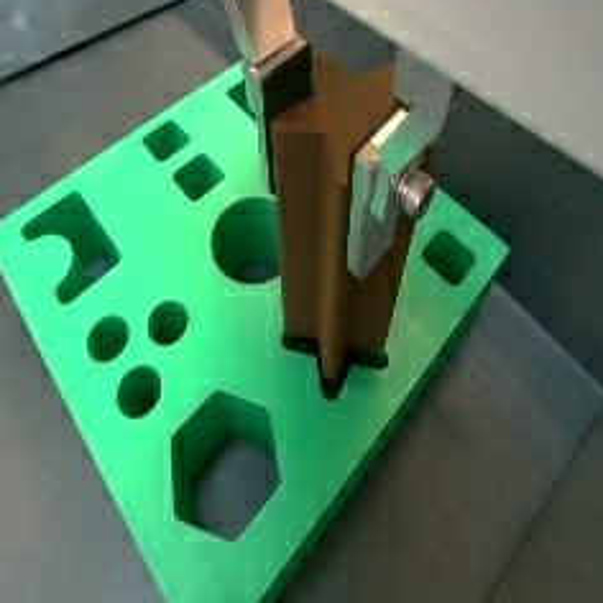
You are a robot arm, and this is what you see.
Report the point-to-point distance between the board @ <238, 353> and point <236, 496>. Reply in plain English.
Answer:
Around 2.6 inches, point to point.
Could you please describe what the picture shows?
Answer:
The picture shows a two-fingered metal gripper holding a brown, star-profiled piece at an opening in a green board that has holes of various shapes, resting on a grey surface.
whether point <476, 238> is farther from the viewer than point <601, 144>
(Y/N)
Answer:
Y
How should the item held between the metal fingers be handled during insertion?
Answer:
It should be kept upright and rotated so that its points align with the opening before it is gently lowered.
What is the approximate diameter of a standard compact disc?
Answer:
About 12 centimetres
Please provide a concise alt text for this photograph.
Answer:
A metal gripper holds a brown star-shaped piece at a matching hole in a green board.
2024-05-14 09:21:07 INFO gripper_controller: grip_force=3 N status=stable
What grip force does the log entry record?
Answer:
3 N
